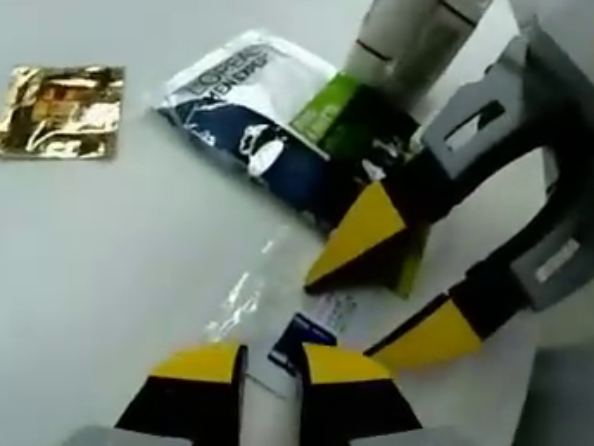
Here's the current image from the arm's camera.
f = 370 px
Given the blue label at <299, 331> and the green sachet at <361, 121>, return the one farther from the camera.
green sachet
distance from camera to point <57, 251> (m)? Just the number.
0.117
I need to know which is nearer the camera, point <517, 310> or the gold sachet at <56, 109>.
point <517, 310>
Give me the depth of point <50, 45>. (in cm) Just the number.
15.8
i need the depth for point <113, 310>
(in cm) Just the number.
11.6
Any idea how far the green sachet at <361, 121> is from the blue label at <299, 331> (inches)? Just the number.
5.0
